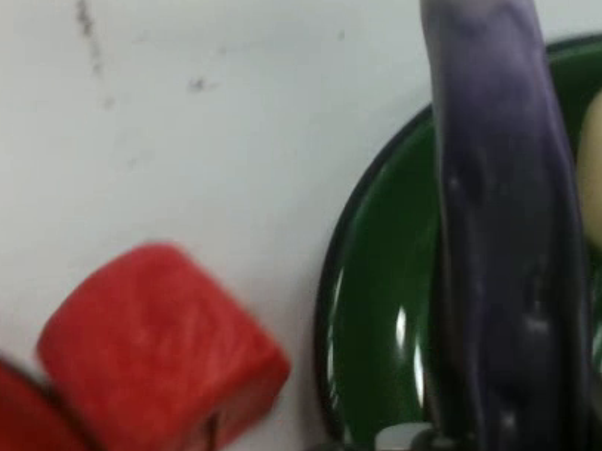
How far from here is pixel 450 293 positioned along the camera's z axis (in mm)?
158

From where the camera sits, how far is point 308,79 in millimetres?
355

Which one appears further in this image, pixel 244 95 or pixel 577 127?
pixel 244 95

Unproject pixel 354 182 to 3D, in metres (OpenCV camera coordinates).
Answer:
(0.020, -0.016, 0.336)

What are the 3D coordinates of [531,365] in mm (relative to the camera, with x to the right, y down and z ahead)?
(40, 24, 151)

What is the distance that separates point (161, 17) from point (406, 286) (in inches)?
6.17

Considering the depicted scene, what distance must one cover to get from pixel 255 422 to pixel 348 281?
2.30 inches

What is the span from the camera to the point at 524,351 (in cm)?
15.1

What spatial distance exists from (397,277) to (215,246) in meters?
0.072

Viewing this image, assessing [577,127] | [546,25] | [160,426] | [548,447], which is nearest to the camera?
[548,447]

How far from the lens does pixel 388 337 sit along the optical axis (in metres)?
0.298

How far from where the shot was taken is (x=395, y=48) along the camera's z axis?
355 mm

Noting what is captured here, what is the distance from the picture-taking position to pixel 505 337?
152mm

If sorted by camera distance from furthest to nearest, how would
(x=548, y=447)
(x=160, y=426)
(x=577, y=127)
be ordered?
1. (x=577, y=127)
2. (x=160, y=426)
3. (x=548, y=447)

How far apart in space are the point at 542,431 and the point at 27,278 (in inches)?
9.32

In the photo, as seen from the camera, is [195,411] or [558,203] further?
[195,411]

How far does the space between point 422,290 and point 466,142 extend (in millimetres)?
157

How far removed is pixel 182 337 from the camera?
264 millimetres

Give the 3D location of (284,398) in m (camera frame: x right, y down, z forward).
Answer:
(-0.006, 0.060, 0.309)

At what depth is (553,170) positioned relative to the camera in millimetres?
151

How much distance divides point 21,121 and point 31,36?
0.039m

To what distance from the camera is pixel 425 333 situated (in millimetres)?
300

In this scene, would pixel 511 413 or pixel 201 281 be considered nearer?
pixel 511 413
